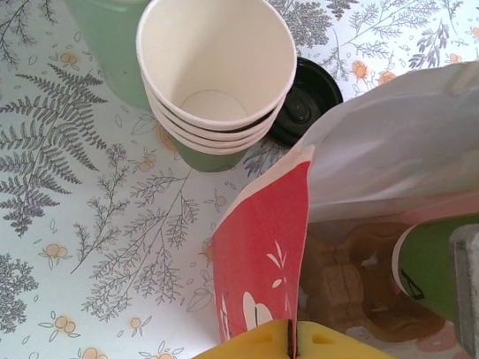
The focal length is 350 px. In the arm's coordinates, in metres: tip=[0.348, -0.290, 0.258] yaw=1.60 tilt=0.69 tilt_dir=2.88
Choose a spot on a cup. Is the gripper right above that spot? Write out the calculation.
Cup: at (107, 22)
Going straight down, the gripper lands at: (233, 300)
Error right in the image: about -0.091 m
Error up in the image: about 0.177 m
Image right, in the arm's axes = (cos(yaw), sin(yaw)) = (cos(1.60), sin(1.60)) = (-0.029, 1.000)
Image up, in the arm's axes = (-sin(yaw), cos(yaw)) = (-1.000, -0.029)
Move = error right * image right + error up * image up = -0.091 * (-0.029, 1.000) + 0.177 * (-1.000, -0.029) = (-0.174, -0.096) m
Target = tip + move = (0.348, -0.290) + (-0.174, -0.096) = (0.174, -0.386) m
Distance to move = sqrt((-0.174)^2 + (-0.096)^2) = 0.199 m
Lined up (within 0.02 m)? 0.199 >= 0.02, so no
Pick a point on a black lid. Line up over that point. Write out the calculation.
Black lid: at (315, 93)
Going straight down, the gripper lands at: (233, 300)
Error right in the image: about 0.078 m
Error up in the image: about 0.207 m
Image right, in the arm's axes = (cos(yaw), sin(yaw)) = (cos(1.60), sin(1.60)) = (-0.029, 1.000)
Image up, in the arm's axes = (-sin(yaw), cos(yaw)) = (-1.000, -0.029)
Move = error right * image right + error up * image up = 0.078 * (-0.029, 1.000) + 0.207 * (-1.000, -0.029) = (-0.209, 0.072) m
Target = tip + move = (0.348, -0.290) + (-0.209, 0.072) = (0.139, -0.218) m
Distance to move = sqrt((-0.209)^2 + 0.072^2) = 0.221 m
Lined up to begin with (within 0.02 m)? 0.221 >= 0.02, so no
